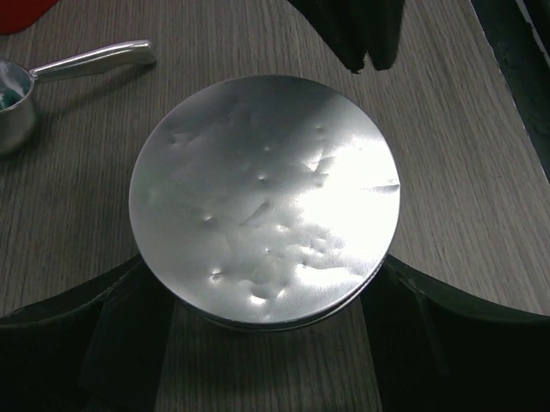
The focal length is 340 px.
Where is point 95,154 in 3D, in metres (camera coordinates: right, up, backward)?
(-0.099, 0.029, -0.183)

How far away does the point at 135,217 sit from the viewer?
97 millimetres

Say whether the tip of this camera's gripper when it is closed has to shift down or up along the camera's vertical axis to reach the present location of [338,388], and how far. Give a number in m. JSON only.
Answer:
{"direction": "down", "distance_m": 0.056}

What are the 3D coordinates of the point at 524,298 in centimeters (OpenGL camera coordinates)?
(11.0, -4.0, -14.8)

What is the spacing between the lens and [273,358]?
14.3 cm

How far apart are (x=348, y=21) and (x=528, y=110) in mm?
161

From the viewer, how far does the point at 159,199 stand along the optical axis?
0.323 feet

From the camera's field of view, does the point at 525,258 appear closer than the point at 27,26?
Yes

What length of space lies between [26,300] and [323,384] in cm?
14.1

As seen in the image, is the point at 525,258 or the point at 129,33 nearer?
the point at 525,258

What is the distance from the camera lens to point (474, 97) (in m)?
0.188

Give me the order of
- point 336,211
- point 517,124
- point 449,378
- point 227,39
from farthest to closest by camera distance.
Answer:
point 227,39 > point 517,124 > point 336,211 > point 449,378

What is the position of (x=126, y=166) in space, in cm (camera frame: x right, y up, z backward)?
(-8.0, 2.2, -18.0)

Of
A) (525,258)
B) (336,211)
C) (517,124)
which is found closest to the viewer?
(336,211)

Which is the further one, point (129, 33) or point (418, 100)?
point (129, 33)

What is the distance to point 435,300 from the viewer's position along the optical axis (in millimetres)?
81

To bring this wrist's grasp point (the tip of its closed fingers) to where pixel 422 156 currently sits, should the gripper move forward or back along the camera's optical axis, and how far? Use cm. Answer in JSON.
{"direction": "forward", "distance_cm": 2.6}

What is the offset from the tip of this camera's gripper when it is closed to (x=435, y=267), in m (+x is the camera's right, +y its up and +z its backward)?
(0.077, -0.009, -0.005)

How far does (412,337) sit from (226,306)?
1.96 inches

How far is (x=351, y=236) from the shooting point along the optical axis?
0.304ft

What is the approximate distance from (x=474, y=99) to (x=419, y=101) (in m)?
0.031

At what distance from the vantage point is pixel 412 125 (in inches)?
7.18

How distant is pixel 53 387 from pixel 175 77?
177 millimetres

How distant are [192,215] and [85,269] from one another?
0.318ft

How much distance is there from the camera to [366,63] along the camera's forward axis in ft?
0.652

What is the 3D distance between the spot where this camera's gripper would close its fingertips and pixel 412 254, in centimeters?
6.7

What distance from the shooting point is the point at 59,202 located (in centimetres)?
17.3
